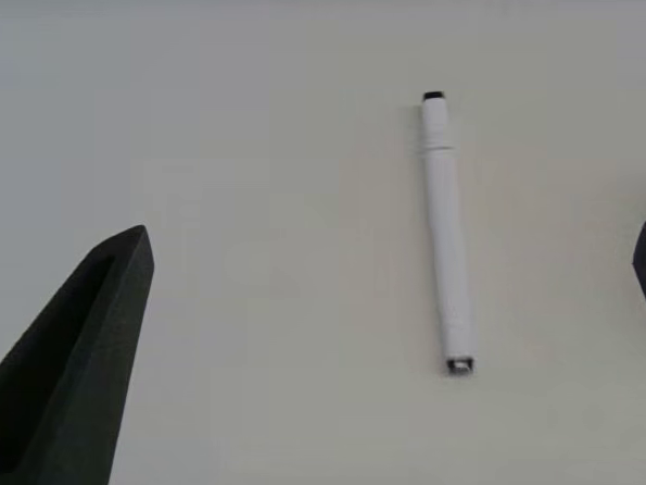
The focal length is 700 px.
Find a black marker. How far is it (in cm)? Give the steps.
Location: (448, 238)
Endpoints: (431, 91), (460, 374)
Span in the image = √((460 − 431)² + (374 − 91)²) = 284 px
Real span ≈ 15.3 cm
Depth = focal length × real span ÷ span in the image = 700 × 15.3 ÷ 284 = 37.7 cm
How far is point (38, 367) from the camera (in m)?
0.089
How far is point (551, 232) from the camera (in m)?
0.361
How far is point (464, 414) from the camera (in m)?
0.333
